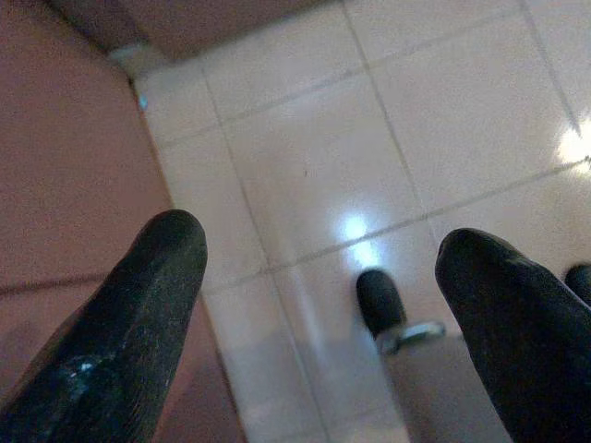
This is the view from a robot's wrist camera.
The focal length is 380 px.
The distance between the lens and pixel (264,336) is 65.0 centimeters.
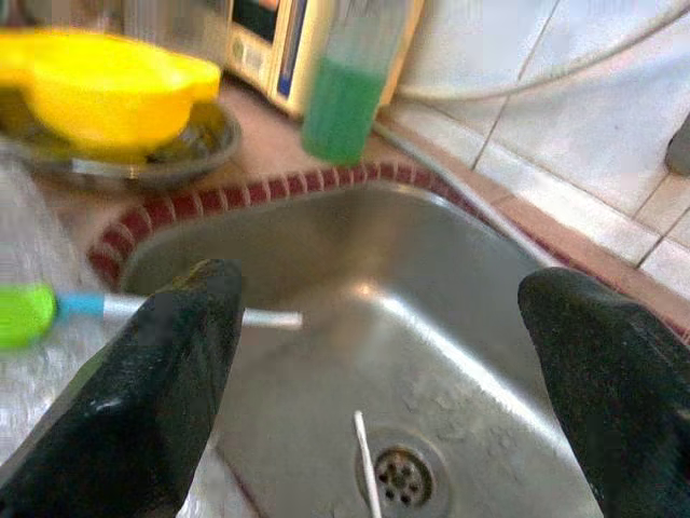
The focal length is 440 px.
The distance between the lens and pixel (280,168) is 35.4 centimeters.
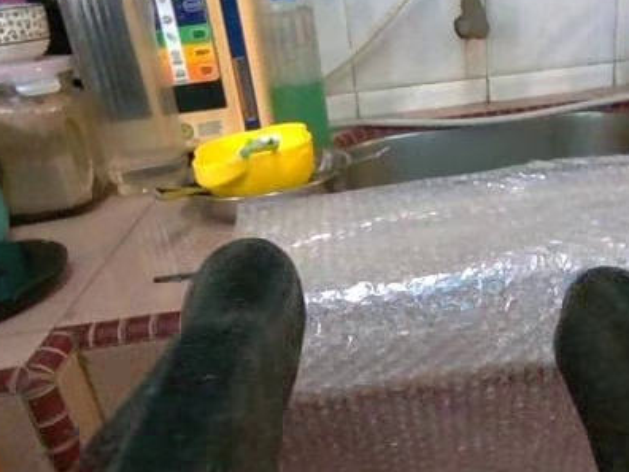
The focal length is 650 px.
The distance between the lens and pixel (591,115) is 83.1 centimeters.
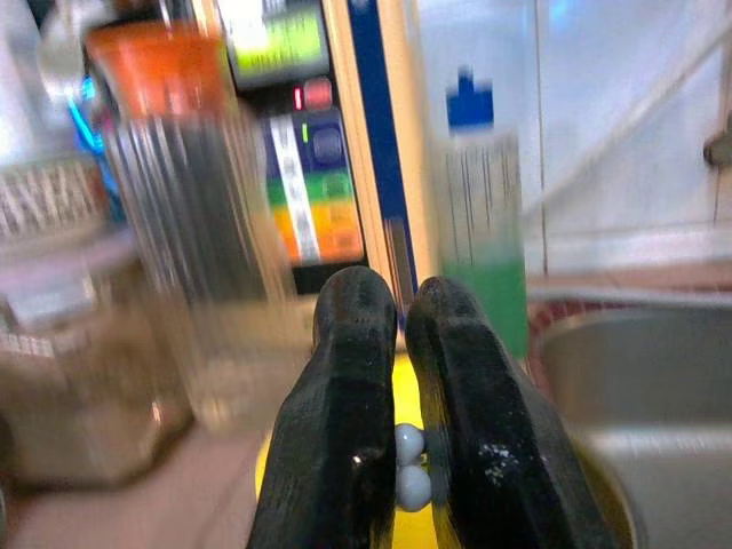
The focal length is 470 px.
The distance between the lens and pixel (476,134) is 29.8 centimeters.
